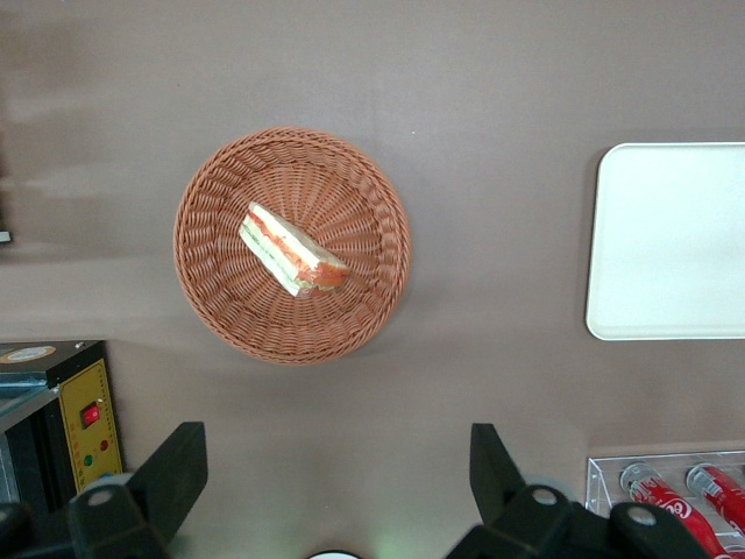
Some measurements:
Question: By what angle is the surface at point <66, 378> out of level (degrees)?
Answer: 90 degrees

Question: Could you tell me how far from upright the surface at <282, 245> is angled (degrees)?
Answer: 48 degrees

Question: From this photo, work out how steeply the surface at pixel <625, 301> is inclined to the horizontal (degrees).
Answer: 0 degrees

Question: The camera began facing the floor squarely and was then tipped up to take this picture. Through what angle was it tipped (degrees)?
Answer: 11 degrees

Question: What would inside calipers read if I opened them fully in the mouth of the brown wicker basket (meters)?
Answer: 0.27 m

